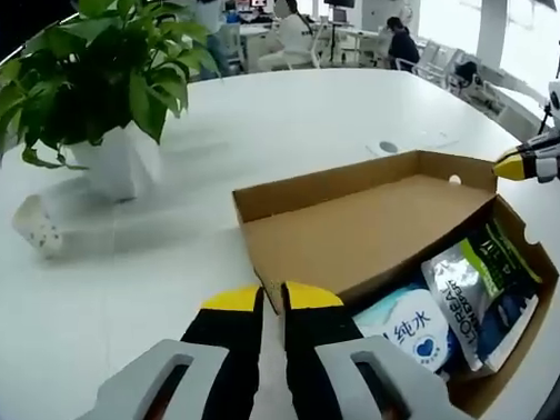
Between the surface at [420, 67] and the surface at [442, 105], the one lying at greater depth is the surface at [420, 67].
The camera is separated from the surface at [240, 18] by 396.9 cm.
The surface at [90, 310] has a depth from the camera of 19.4 cm.
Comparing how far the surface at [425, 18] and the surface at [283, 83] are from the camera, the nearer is the surface at [283, 83].
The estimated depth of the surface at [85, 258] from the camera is 24.1 cm.
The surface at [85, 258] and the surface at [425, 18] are 634.9 cm apart.
